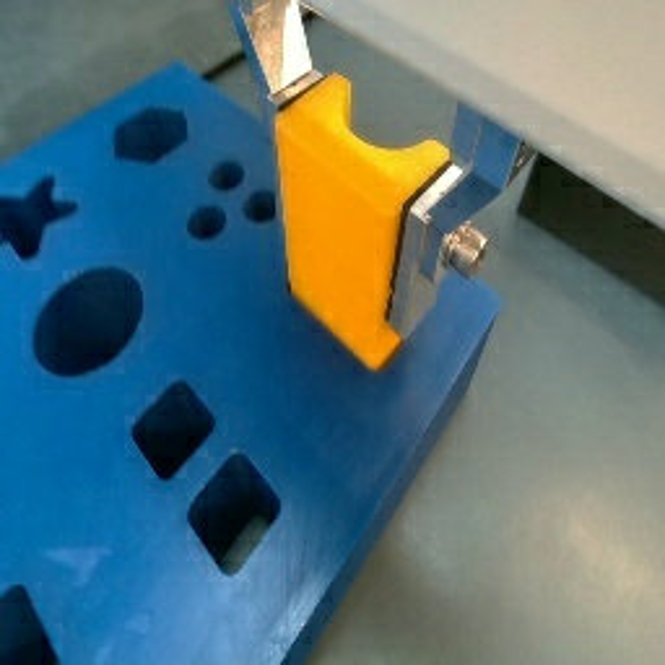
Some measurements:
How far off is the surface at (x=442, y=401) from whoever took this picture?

14.7 centimetres

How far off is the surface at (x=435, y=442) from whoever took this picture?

19.3 centimetres

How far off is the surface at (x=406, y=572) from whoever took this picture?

16.7 centimetres

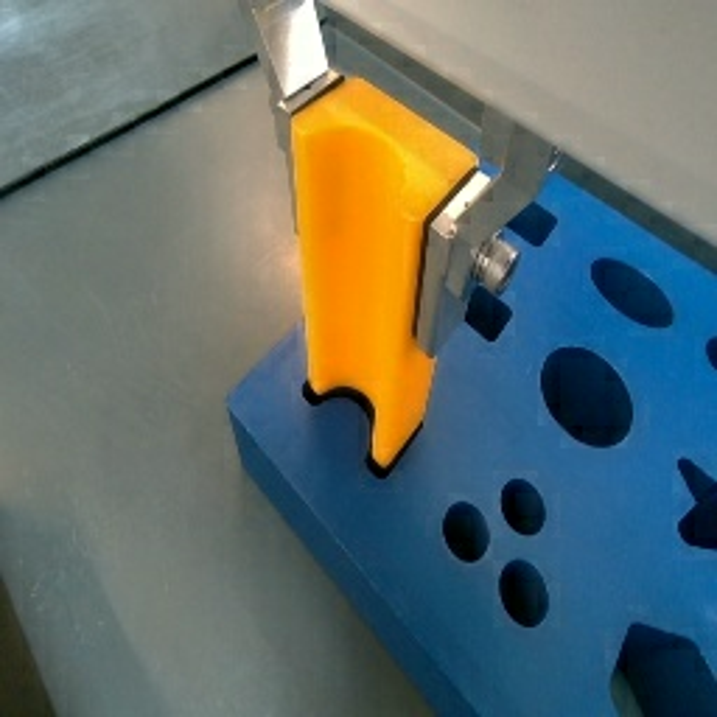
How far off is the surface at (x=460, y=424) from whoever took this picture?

19.9 centimetres

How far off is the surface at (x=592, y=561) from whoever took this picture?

17.3 centimetres

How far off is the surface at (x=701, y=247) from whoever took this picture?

30.6 centimetres

